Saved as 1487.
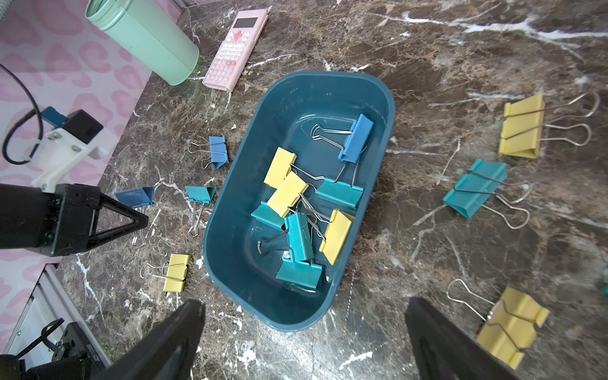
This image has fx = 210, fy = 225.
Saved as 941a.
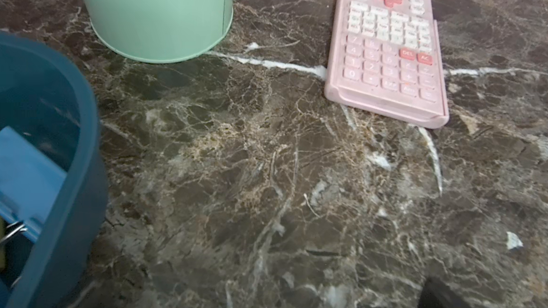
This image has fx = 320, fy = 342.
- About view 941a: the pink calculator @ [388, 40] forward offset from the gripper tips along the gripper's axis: 168 mm
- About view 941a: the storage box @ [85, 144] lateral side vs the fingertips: left
